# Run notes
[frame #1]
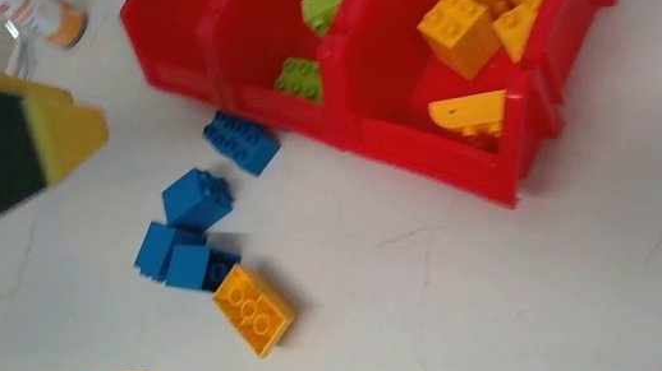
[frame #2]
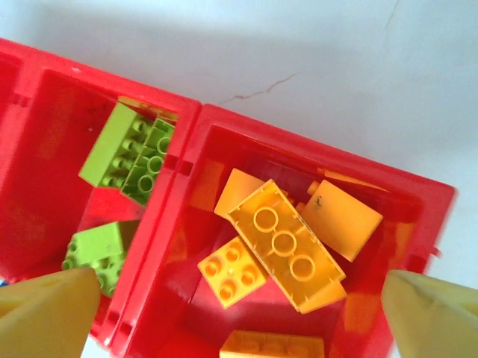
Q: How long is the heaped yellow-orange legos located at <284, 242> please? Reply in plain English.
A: Probably 6.4 centimeters.
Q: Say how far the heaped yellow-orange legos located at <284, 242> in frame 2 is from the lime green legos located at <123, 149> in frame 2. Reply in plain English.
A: About 13.9 centimeters, straight-line.
